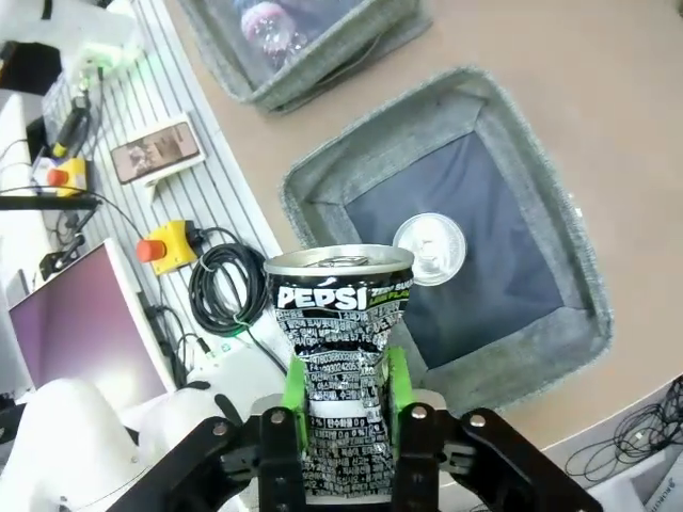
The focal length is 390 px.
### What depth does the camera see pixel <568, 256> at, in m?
0.332 metres or so.

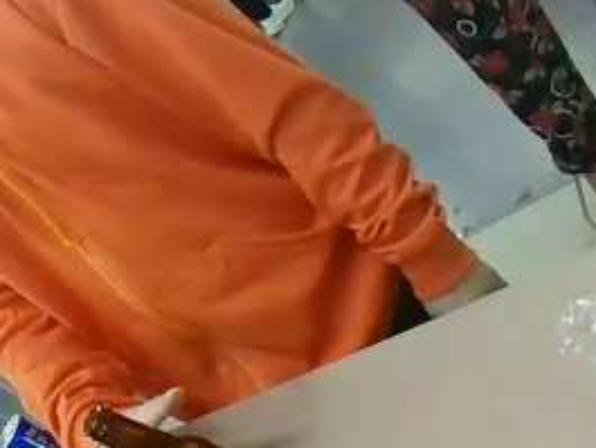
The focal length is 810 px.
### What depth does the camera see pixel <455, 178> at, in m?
2.358 metres or so.

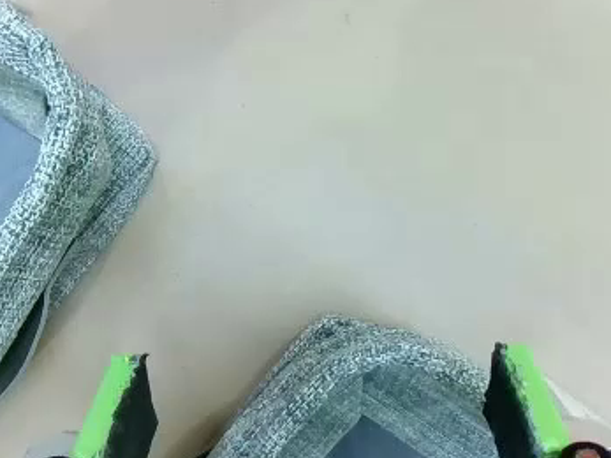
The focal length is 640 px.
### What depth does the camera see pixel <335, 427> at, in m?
0.254 metres or so.

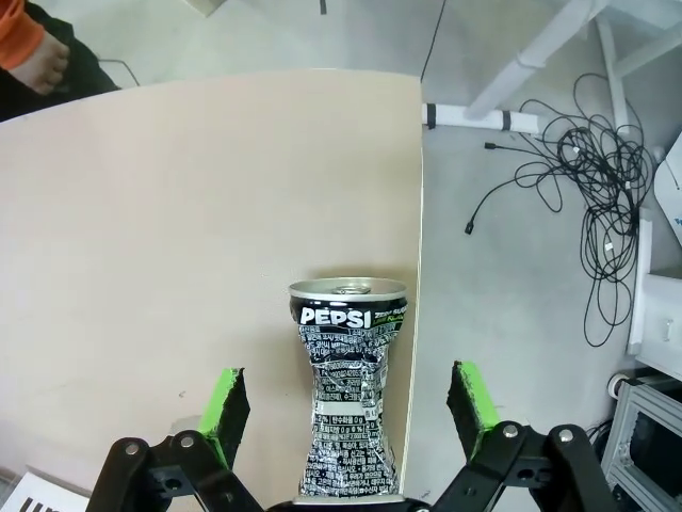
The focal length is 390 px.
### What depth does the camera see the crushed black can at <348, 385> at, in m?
0.156 metres or so.

